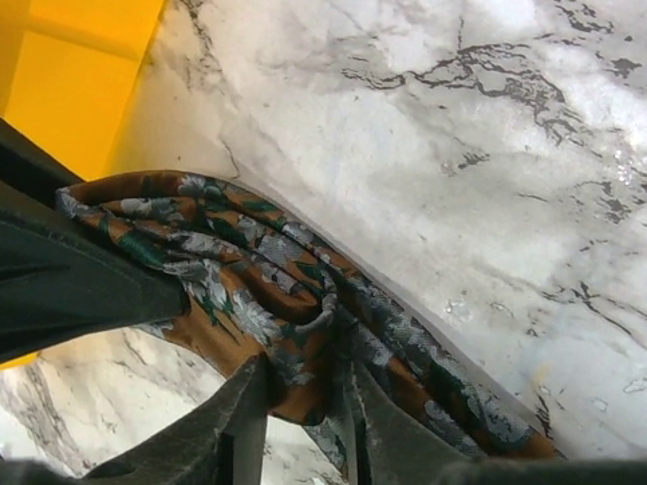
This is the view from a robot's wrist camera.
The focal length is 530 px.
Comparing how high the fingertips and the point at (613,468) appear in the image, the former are higher.
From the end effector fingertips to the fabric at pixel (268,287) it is 1.1 inches.
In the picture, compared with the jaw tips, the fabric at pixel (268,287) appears higher.
